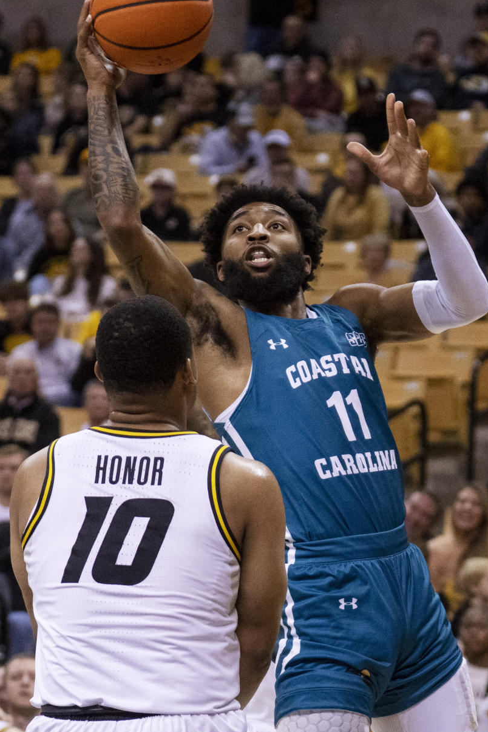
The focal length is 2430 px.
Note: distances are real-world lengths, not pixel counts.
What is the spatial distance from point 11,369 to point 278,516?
429 inches

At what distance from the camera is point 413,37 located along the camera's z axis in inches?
1119

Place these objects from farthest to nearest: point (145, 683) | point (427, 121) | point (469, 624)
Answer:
point (427, 121), point (469, 624), point (145, 683)

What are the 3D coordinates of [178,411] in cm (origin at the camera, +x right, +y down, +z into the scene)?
(-15, 10, 542)

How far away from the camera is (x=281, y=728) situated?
625 cm

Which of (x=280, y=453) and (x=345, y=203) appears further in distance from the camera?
(x=345, y=203)

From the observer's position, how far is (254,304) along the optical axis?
742 cm

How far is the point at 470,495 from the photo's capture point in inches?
554

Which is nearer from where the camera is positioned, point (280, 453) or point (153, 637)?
point (153, 637)

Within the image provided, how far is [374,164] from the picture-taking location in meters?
6.95

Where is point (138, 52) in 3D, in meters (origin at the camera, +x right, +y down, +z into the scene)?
(-0.33, -0.96, 7.45)

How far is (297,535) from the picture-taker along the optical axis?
6.55 m

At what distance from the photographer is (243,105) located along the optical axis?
79.1 ft

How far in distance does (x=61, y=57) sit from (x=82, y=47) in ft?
71.8

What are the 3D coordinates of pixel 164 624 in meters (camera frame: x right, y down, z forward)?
(-0.16, 0.52, 4.89)

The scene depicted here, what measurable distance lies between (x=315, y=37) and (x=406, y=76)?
16.6 feet

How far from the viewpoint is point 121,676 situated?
4.88 m

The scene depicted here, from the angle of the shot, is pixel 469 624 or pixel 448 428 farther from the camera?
pixel 448 428

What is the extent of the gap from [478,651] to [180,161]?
491 inches

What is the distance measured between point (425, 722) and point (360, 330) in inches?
52.9

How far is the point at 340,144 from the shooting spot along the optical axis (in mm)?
23482

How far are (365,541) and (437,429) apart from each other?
37.9 ft

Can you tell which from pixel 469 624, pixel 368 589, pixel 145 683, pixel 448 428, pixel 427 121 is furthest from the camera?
pixel 427 121
